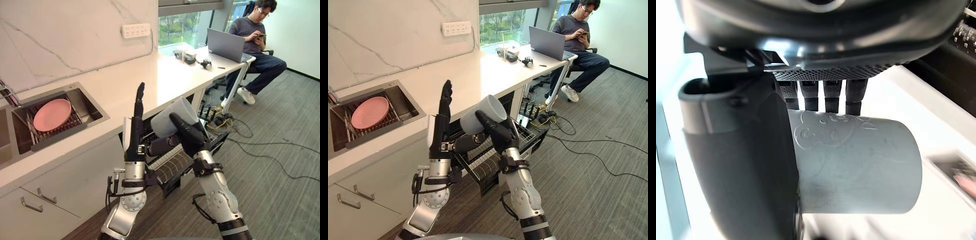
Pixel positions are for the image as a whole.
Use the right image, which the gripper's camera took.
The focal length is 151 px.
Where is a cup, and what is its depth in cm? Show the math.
Location: (856, 165)
Edges: (854, 213), (855, 116)
Size in pixels = √((855 - 854)² + (213 - 116)²) = 97 px
Physical size ≈ 6.3 cm
Depth = focal length · physical size / size in pixels = 151 · 6.3 / 97 = 9.8 cm
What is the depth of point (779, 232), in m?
0.064
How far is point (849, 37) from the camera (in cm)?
4.4
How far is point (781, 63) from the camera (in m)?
0.069
